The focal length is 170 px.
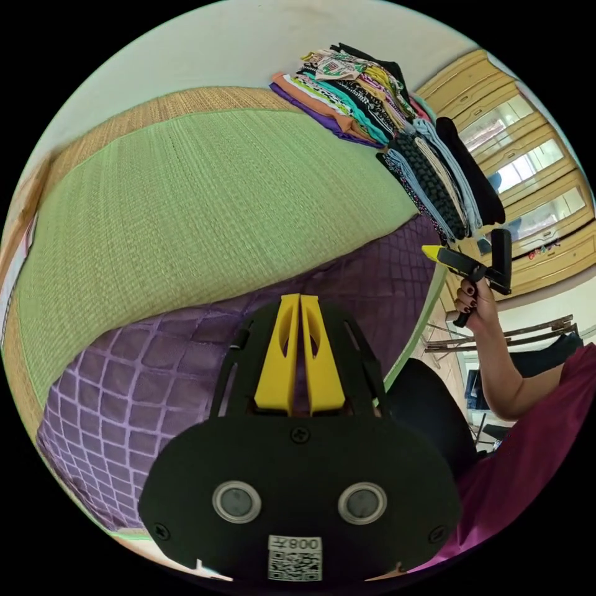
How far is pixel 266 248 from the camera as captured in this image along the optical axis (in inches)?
11.64

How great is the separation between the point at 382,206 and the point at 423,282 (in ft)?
0.912

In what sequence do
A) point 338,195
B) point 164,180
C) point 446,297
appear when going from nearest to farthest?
point 164,180 → point 338,195 → point 446,297

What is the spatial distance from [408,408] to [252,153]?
70.2cm

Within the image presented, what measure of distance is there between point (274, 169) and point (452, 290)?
2453 mm

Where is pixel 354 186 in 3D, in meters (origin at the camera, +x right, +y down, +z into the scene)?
(0.165, -0.360, 0.451)

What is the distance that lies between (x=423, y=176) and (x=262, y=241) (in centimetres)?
74.1

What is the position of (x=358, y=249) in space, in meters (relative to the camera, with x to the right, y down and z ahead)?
(0.126, -0.119, 0.362)

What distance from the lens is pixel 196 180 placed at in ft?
0.861

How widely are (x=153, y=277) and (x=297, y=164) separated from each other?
0.428 meters

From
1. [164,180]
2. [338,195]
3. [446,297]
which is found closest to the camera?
[164,180]

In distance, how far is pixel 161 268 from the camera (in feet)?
0.717

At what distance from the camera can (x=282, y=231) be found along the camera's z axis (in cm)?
31.5

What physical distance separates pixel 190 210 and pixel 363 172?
22.72 inches

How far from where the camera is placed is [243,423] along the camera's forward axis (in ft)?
0.165

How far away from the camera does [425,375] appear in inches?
13.60

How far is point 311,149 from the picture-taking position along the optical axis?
1.389 ft

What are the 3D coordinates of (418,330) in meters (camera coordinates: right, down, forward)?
(0.307, 0.069, 0.396)

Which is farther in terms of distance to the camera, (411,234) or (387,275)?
(411,234)

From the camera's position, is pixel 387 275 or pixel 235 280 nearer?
pixel 235 280

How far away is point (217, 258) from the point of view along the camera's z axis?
0.848ft

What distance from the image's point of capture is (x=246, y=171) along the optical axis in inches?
12.29

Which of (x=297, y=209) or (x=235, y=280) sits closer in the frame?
(x=235, y=280)
